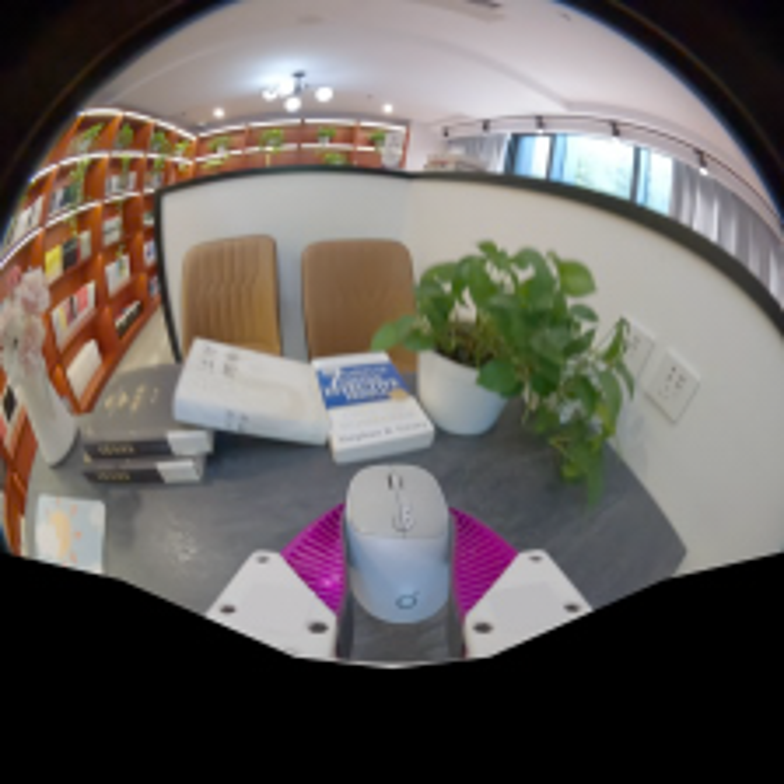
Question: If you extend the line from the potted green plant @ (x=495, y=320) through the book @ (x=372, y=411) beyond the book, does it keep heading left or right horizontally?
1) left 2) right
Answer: 1

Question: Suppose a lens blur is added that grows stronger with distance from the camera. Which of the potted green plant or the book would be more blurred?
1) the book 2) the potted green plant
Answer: 1

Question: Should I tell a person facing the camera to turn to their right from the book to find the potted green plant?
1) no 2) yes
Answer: 1

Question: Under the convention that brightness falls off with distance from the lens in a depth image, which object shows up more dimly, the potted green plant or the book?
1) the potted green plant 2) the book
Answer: 2

